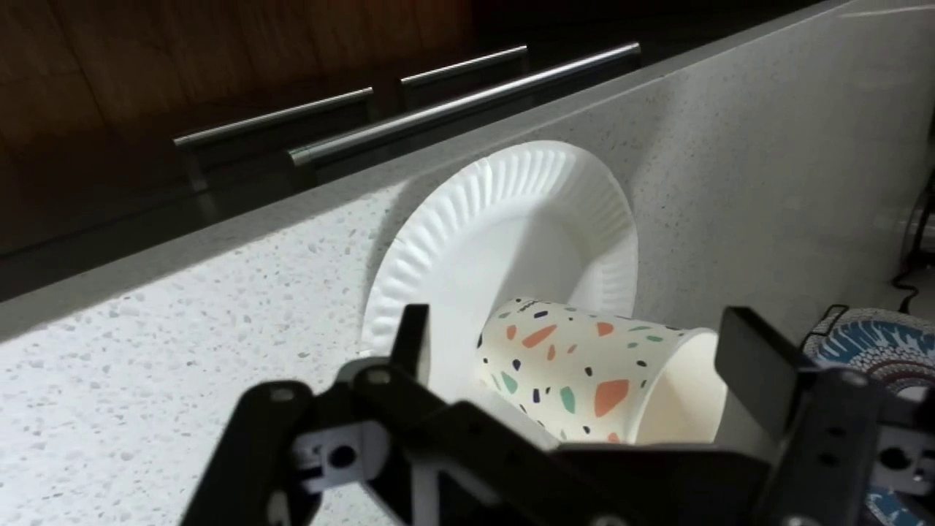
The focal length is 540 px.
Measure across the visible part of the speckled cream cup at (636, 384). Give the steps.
True size: about 13.1 cm
Edges: (476, 357), (725, 400)
Size in the image = sqrt((725 - 476)^2 + (400 - 357)^2) = 253 px
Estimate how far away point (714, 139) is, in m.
0.442
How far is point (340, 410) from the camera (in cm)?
11.1
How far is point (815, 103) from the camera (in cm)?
57.7
